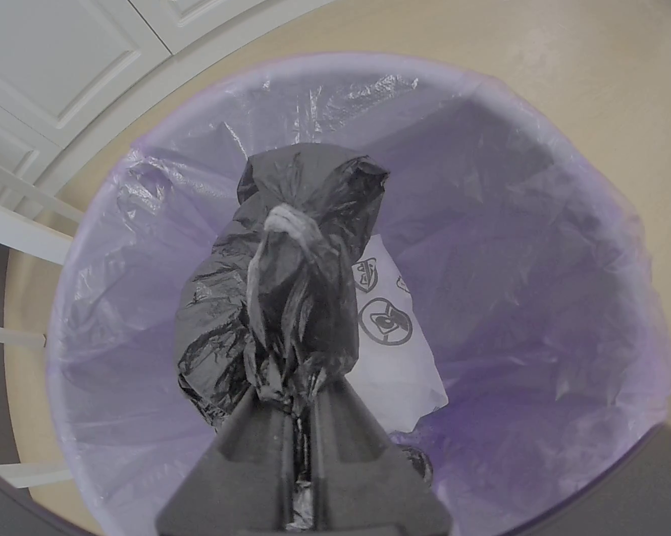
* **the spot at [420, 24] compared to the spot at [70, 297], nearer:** the spot at [70, 297]
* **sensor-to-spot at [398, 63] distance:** 81 mm
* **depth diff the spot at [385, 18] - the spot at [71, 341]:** 321 mm
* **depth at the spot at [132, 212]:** 102 mm
